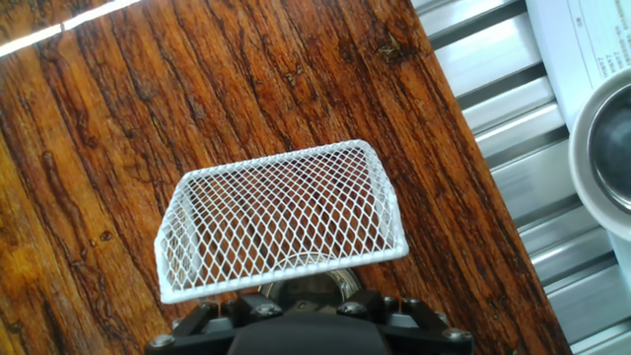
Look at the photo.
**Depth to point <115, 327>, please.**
271 mm

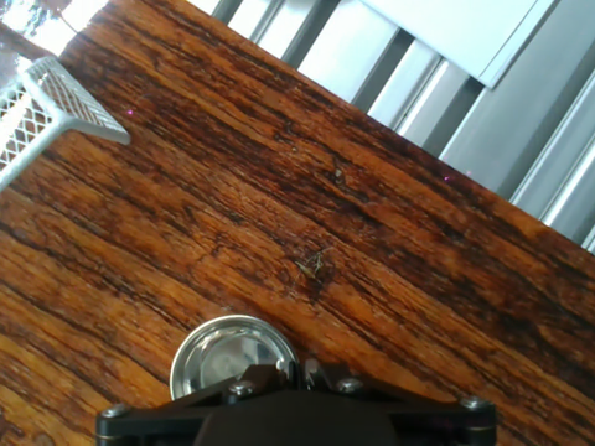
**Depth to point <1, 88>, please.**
290 mm

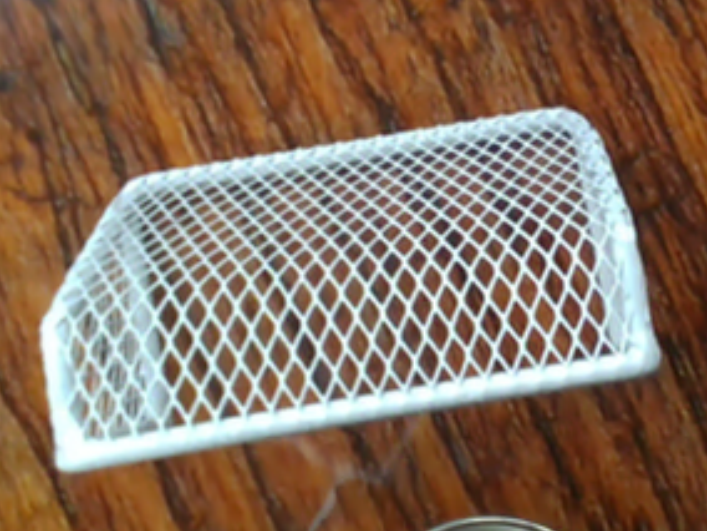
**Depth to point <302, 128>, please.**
288 mm

